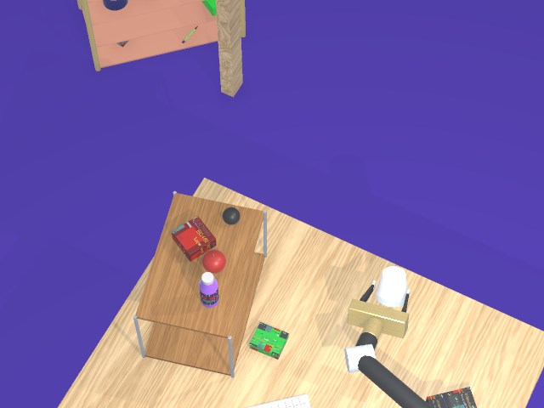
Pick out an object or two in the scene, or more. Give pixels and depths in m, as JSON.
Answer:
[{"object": "ball", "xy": [231, 216], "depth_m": 3.340}, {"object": "bottle", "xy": [208, 290], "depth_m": 3.176}]

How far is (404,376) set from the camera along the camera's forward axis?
3.441m

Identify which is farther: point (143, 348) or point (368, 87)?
point (368, 87)

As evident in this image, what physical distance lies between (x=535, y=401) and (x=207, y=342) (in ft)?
4.453

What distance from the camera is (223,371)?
3437 millimetres

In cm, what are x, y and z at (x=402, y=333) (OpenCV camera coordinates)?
(33.0, 32.8, 321.9)

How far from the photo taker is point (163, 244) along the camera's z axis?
3.349 m

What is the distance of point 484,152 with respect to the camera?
4766mm

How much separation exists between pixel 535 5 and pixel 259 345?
90.81 inches

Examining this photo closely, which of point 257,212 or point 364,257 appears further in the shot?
point 364,257

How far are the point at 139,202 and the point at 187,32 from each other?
78.5 centimetres

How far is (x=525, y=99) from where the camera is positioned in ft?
16.032

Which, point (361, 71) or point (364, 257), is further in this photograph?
point (361, 71)

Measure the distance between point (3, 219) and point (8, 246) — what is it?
115 millimetres

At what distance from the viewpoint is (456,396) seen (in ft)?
10.916

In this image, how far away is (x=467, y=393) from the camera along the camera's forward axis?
3.332 metres

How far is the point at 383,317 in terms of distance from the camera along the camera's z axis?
321.0 cm

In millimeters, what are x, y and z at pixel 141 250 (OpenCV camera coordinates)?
(-467, 166, 4562)
